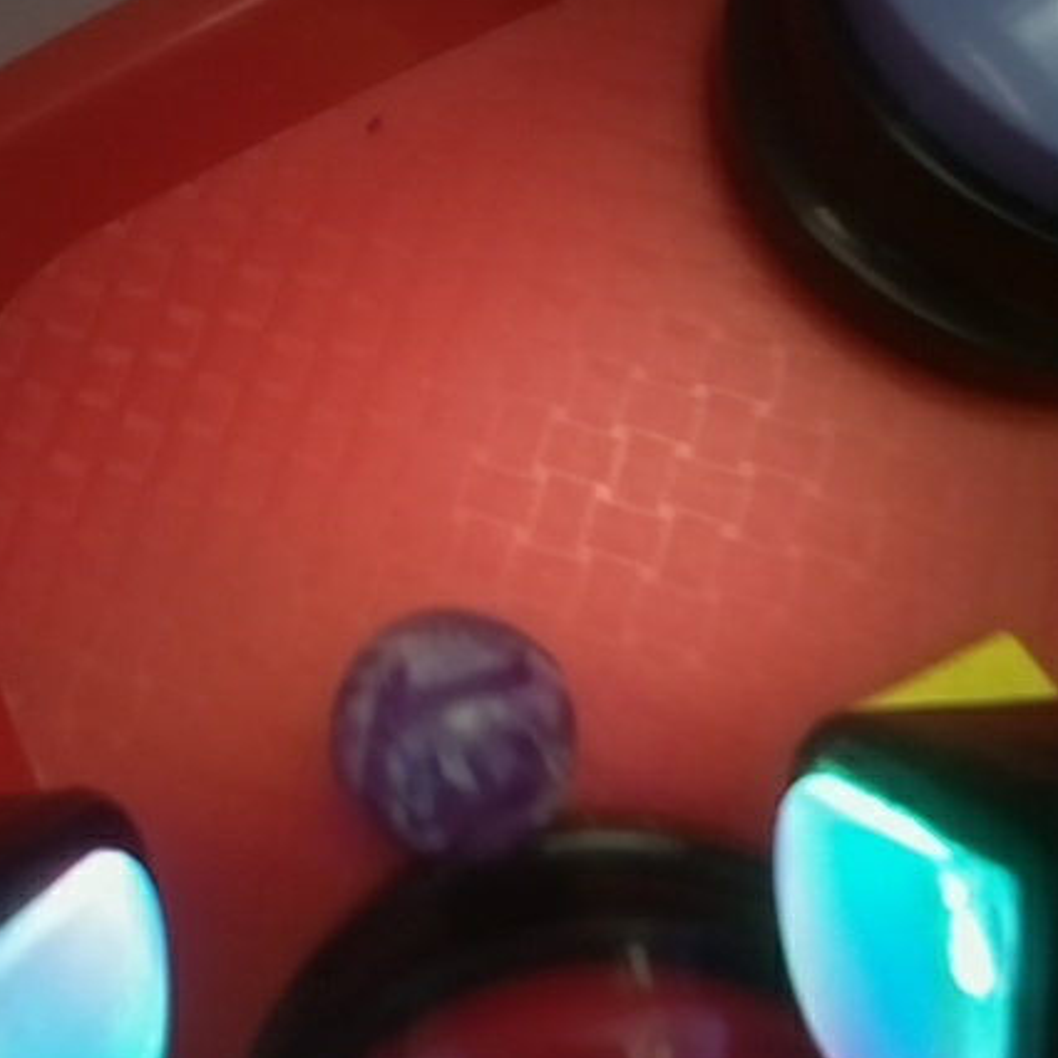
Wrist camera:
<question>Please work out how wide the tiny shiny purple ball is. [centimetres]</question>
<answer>Roughly 2.7 centimetres</answer>
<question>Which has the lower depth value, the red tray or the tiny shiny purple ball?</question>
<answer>The tiny shiny purple ball</answer>
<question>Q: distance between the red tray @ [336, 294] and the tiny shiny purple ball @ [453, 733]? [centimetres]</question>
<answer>Roughly 6.8 centimetres</answer>
